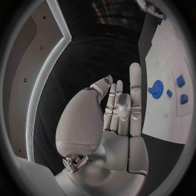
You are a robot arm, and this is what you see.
> I want to know how far the surface at (80, 41) is from the surface at (57, 76). Round it. Tell me briefly.
Just about 74cm.
> I want to know how far the surface at (57, 61) is from the surface at (87, 63). Round it. Tell me briefly.
Just about 91cm.
> I want to know how far the surface at (65, 72) is from the surface at (113, 40). Round it. Tell me briefly.
Just about 88cm.
> Quick one: depth of the surface at (113, 40)? Round it. Tell me briefly.
Roughly 69cm.
> Has the surface at (80, 41) got more than 200cm of space between it and the camera? Answer yes or no.
no
